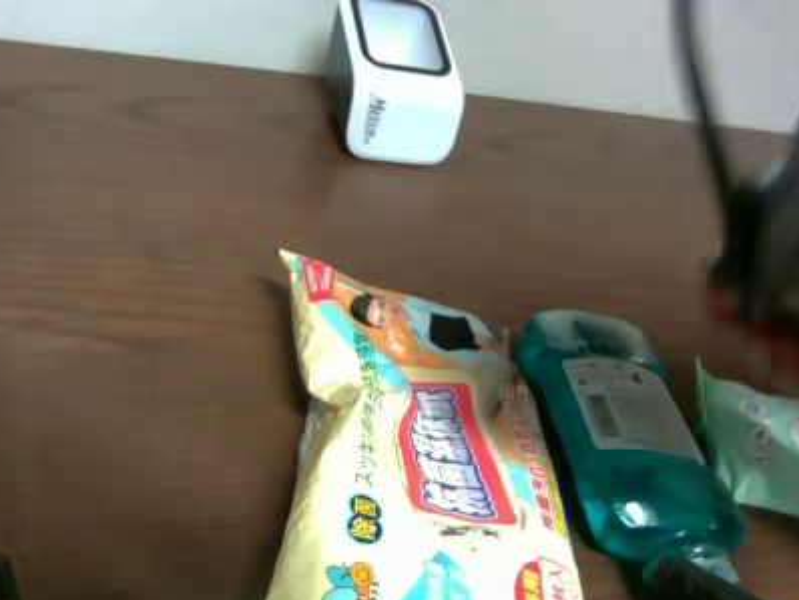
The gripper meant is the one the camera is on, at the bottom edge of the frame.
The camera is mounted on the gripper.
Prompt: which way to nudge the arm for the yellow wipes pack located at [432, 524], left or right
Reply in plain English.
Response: Relative to the end effector, the yellow wipes pack located at [432, 524] falls on the right.

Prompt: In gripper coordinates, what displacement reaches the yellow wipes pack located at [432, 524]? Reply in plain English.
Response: The TCP reaches the yellow wipes pack located at [432, 524] after a tool-frame translation of 3.6 centimeters right, 7.2 centimeters down and 10.1 centimeters forward.

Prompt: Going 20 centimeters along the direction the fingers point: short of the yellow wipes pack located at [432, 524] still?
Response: No

